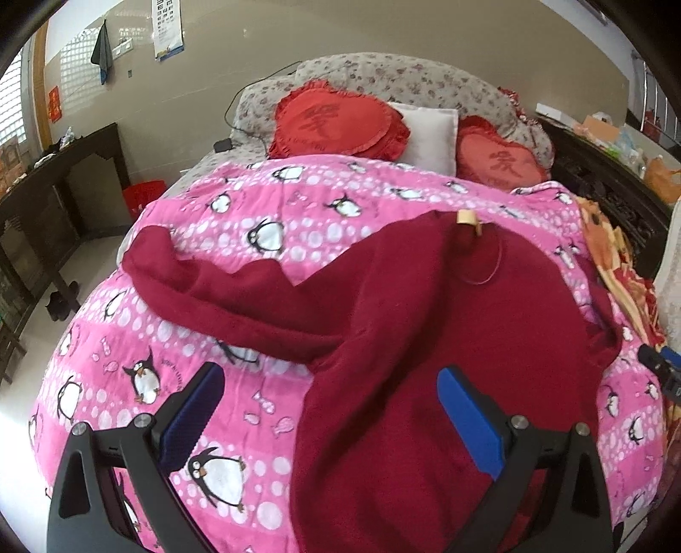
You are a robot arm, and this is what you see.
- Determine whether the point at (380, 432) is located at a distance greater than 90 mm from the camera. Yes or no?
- yes
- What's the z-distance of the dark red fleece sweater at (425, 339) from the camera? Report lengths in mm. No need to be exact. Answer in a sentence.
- The dark red fleece sweater at (425, 339) sits about 233 mm away.
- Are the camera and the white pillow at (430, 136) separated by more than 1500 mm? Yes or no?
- no
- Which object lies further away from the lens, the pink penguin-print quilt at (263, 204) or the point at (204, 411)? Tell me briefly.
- The pink penguin-print quilt at (263, 204).
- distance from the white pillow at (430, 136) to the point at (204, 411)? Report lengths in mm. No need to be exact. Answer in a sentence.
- I get 863 mm.
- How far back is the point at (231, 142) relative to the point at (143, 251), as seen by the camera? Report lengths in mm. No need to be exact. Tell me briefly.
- 511 mm farther.
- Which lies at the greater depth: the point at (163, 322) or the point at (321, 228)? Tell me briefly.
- The point at (321, 228).
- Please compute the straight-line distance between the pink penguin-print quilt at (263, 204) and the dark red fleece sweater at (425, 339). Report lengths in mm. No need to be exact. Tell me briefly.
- About 269 mm.
